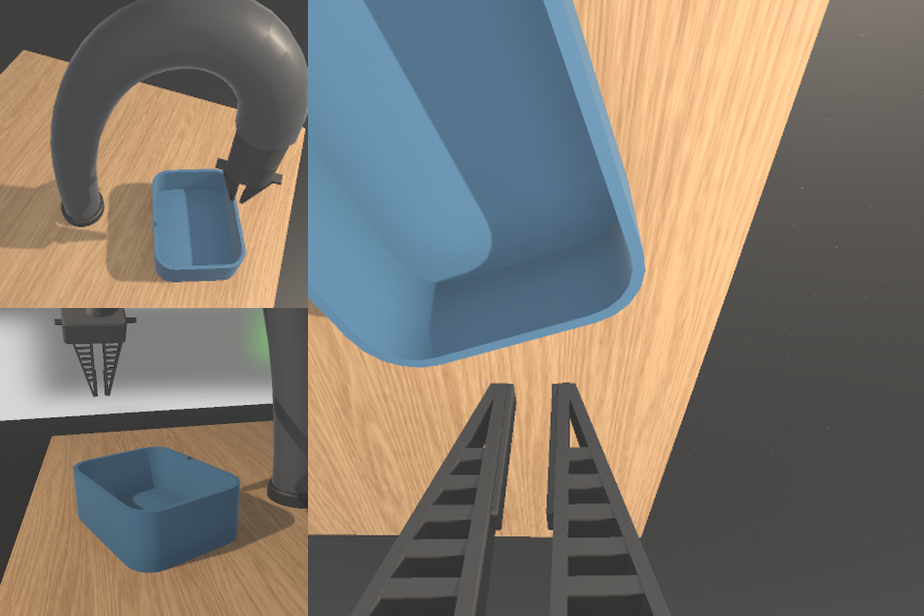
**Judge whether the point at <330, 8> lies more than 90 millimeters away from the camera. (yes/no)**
Yes

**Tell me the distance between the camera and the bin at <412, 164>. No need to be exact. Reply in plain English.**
Its depth is about 249 millimeters.

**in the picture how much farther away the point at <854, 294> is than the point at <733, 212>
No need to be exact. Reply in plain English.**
Approximately 1116 millimeters.

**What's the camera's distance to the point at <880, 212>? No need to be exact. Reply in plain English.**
About 1225 millimeters from the camera.

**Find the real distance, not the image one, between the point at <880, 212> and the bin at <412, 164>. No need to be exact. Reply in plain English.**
Just about 1269 millimeters.

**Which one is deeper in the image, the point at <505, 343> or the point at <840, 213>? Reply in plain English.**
The point at <840, 213> is farther.

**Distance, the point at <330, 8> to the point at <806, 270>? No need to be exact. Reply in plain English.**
It's about 1317 millimeters.

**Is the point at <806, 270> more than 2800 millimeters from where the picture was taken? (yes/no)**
No

